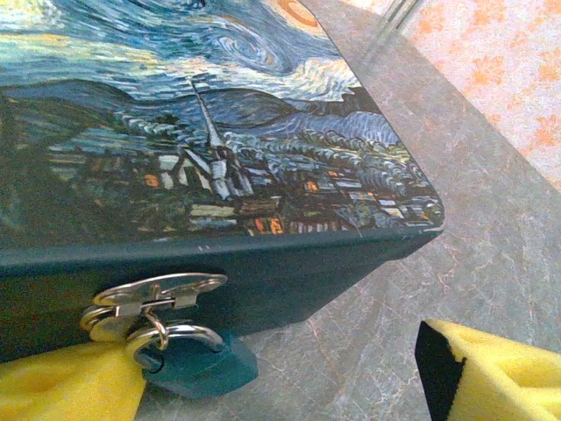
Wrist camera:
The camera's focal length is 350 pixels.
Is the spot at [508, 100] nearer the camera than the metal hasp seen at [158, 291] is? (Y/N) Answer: N
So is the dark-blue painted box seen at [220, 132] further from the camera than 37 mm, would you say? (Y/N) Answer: Y
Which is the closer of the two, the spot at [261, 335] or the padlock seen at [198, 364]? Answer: the padlock seen at [198, 364]
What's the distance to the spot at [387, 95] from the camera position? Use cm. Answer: Roughly 36.2 cm from the viewpoint.
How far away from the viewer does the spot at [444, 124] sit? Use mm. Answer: About 394 mm.
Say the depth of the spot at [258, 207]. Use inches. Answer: Somewhere near 2.8 in.
